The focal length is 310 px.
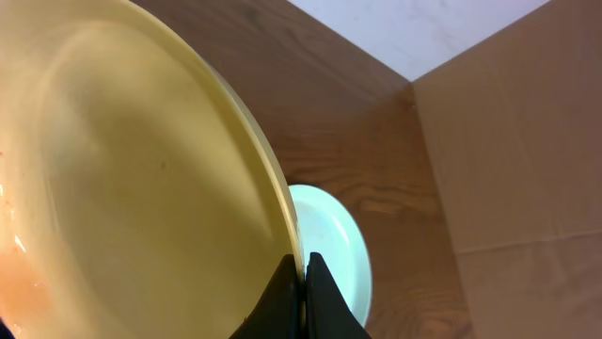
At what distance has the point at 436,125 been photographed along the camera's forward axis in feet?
2.198

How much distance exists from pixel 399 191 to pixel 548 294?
27.9cm

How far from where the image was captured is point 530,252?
0.510 meters

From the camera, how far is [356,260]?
392mm

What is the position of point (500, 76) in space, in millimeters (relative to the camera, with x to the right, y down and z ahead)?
(396, -178, 590)

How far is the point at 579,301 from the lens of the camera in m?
0.458

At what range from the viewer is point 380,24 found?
588 mm

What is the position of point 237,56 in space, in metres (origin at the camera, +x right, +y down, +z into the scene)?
(-0.080, -0.147, 0.403)

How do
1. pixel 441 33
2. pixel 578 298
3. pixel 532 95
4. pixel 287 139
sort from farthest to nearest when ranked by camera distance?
1. pixel 441 33
2. pixel 532 95
3. pixel 578 298
4. pixel 287 139

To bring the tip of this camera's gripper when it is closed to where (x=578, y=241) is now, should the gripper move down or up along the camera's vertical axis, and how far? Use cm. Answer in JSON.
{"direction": "down", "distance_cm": 7.9}

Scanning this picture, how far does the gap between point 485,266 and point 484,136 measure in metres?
0.246

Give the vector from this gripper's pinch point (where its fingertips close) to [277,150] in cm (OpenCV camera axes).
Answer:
(-2.6, -5.8, 29.5)

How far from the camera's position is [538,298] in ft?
1.614

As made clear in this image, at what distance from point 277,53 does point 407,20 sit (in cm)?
28.7

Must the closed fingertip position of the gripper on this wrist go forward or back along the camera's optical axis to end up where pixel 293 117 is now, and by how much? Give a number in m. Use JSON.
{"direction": "forward", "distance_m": 0.339}

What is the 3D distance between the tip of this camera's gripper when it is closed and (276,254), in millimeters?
11

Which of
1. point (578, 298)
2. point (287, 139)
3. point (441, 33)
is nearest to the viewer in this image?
point (287, 139)

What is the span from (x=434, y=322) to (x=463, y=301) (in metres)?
0.123

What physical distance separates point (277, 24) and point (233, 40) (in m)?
0.112

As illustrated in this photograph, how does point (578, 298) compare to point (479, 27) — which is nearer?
point (578, 298)

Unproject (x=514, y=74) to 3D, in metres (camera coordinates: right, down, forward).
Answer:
(0.411, -0.177, 0.573)

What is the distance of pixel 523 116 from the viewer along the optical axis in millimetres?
551

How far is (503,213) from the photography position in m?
0.548

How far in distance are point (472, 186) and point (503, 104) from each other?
16.8cm

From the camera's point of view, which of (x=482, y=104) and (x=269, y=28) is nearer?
(x=269, y=28)

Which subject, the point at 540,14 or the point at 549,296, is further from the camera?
the point at 540,14

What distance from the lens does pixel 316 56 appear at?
0.529m
